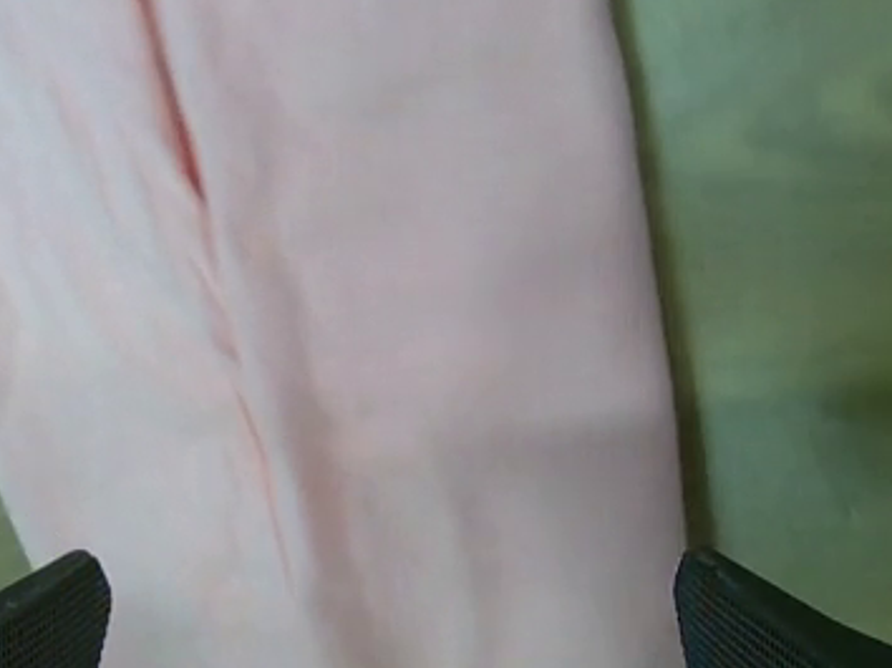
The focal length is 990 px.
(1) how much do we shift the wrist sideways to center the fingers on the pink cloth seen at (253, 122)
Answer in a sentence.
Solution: The side-to-side move that centers the gripper on the pink cloth is 3.1 centimeters to the left.
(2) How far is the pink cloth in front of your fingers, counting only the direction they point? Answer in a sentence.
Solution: Along where the gripper points, the separation between its tips and the pink cloth is 11.6 centimeters.
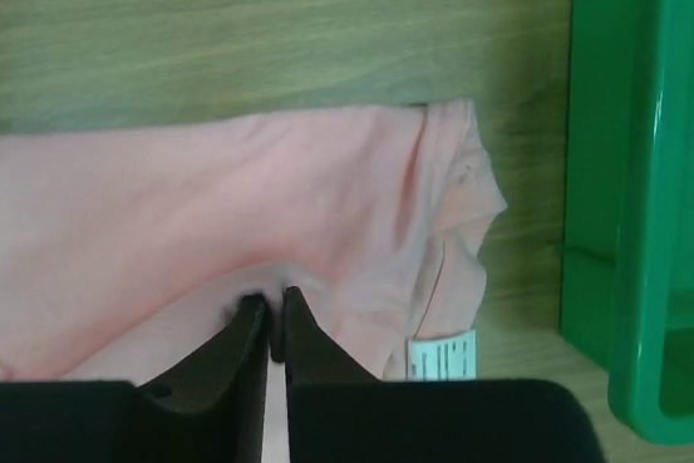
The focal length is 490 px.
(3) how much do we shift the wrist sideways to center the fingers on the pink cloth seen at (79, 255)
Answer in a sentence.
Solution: The side-to-side move that centers the gripper on the pink cloth is 8.1 centimeters to the left.
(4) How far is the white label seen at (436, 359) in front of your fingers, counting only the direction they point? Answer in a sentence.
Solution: Along where the gripper points, the separation between its tips and the white label seen at (436, 359) is 1.7 centimeters.
